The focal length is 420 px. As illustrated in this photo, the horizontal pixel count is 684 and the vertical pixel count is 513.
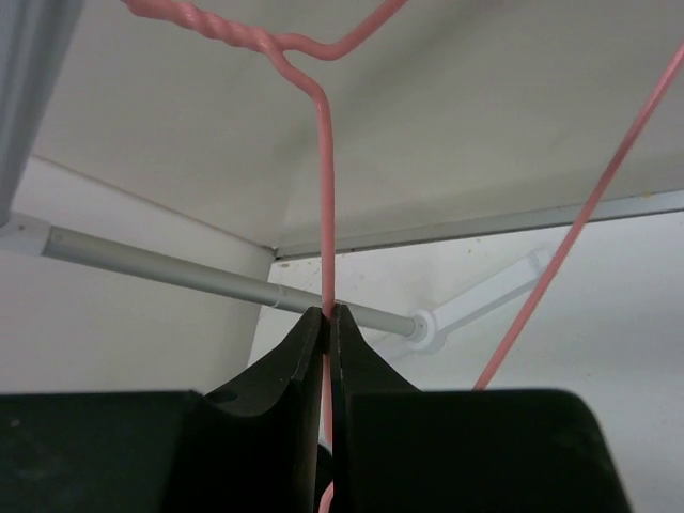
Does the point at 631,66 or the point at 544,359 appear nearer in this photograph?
the point at 631,66

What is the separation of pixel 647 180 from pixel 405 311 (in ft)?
1.08

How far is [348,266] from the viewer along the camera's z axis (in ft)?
2.43

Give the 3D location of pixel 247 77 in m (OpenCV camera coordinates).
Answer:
(-0.088, -0.166, 0.382)

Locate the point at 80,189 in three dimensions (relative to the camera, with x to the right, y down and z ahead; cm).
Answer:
(-47.8, -12.7, 75.9)

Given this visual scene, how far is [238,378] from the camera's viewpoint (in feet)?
0.28

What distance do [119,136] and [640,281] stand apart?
0.63m

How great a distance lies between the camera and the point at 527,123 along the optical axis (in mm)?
358

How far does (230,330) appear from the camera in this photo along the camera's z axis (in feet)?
3.09

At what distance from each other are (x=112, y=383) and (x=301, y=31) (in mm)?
727

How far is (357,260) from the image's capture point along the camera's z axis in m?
0.73

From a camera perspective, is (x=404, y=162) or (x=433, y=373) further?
(x=433, y=373)

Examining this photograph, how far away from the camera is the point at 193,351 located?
883mm

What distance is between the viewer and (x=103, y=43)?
37.2 centimetres

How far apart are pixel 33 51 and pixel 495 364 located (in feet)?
1.55

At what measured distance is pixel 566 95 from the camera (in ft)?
1.04

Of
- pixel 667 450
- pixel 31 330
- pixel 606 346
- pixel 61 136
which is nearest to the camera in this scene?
pixel 667 450
